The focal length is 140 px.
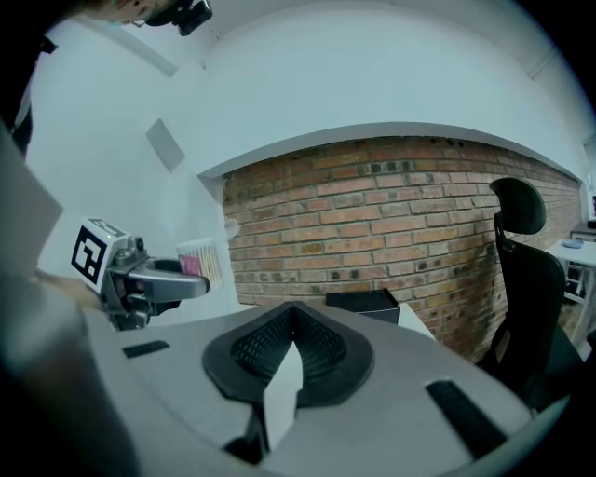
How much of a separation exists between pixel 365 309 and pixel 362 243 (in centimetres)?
24.3

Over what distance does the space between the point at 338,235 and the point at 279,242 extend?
0.248 m

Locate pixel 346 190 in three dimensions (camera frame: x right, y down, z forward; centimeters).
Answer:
(19.8, -17.9, 52.2)

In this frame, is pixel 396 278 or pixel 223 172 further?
pixel 223 172

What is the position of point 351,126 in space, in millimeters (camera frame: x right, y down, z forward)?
(178, -355, 370)

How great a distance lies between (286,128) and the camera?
0.415 m

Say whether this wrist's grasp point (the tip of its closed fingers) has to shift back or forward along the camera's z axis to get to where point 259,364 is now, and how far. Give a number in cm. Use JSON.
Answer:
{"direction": "back", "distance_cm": 3.9}

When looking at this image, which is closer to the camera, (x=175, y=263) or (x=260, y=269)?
(x=175, y=263)

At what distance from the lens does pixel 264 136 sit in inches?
17.19

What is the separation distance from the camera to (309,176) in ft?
1.825

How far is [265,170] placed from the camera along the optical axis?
60.5 cm

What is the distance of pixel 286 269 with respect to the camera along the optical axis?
23.64 inches

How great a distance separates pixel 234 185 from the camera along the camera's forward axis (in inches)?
25.75

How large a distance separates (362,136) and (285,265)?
1.980 ft

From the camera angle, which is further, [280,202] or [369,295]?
[280,202]

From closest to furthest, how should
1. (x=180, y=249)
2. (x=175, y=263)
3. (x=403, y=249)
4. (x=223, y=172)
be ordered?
1. (x=180, y=249)
2. (x=175, y=263)
3. (x=403, y=249)
4. (x=223, y=172)

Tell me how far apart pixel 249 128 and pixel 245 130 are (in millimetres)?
18

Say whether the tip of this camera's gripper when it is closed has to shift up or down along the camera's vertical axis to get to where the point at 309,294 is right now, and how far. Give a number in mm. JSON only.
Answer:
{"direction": "down", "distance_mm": 202}

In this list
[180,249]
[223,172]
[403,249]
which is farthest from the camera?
[223,172]

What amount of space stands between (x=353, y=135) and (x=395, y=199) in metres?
0.291

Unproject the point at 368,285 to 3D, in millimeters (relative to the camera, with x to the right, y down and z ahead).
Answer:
(289, 201, 514)

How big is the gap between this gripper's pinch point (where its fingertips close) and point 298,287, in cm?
51.3

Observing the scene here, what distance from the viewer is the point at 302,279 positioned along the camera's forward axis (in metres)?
0.584

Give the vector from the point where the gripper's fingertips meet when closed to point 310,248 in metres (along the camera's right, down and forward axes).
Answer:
(0.064, -0.002, 0.463)

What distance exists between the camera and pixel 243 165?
1.822 feet

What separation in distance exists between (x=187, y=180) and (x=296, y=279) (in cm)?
64.7

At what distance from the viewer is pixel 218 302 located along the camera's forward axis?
575 mm
